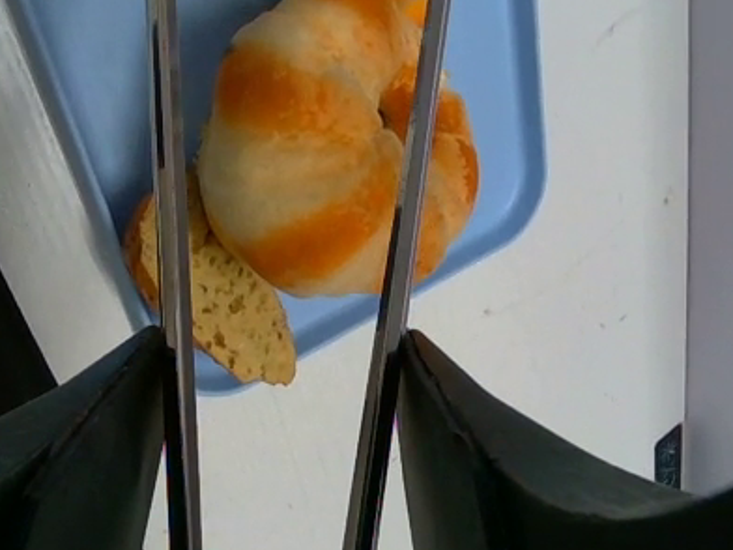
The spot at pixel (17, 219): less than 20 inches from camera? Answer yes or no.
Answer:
yes
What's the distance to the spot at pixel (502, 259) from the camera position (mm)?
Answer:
About 410 millimetres from the camera.
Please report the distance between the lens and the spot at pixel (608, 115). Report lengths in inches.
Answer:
About 16.6 inches from the camera.
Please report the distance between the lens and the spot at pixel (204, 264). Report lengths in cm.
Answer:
26.7 centimetres, roughly.
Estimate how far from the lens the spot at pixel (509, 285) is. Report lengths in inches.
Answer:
I'd say 16.5 inches.
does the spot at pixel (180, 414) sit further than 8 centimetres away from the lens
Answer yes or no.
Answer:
yes
